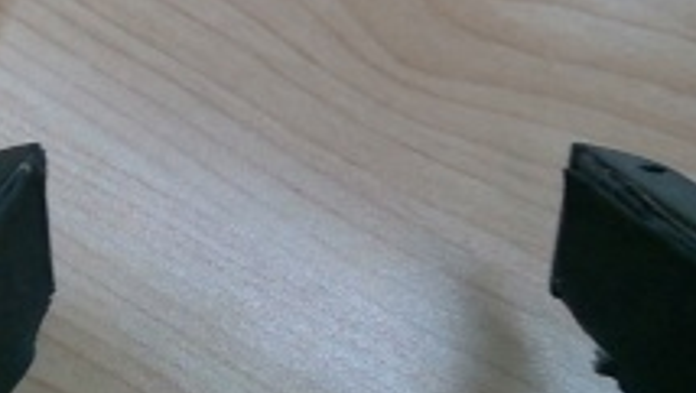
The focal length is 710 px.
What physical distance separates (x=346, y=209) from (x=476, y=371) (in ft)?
0.110

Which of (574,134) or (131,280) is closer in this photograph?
(131,280)

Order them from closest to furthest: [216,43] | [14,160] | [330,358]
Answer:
[14,160] < [330,358] < [216,43]

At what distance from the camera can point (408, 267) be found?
12.4cm

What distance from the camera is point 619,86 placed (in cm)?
14.5

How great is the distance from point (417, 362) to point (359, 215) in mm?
26

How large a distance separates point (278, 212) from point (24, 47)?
62 millimetres

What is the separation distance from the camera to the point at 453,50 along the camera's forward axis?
0.472ft

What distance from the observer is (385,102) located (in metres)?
0.137

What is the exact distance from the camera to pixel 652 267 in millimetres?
80

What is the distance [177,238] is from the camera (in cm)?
12.0

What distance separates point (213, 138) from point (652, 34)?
0.092 metres

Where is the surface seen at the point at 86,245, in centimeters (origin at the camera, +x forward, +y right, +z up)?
(11.7, -4.5, -0.9)

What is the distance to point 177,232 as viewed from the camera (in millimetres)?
120

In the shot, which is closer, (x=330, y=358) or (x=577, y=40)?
(x=330, y=358)

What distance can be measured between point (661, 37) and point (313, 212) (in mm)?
82

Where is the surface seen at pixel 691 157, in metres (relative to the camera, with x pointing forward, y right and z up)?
(0.140, 0.062, 0.008)

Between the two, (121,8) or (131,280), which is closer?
(131,280)

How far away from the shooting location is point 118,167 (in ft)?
0.407

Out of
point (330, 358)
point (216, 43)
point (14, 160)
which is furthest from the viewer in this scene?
point (216, 43)

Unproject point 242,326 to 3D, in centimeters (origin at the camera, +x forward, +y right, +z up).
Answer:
(11.5, -1.7, -2.1)

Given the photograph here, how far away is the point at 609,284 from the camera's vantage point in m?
0.087

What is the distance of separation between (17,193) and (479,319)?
7.6 centimetres
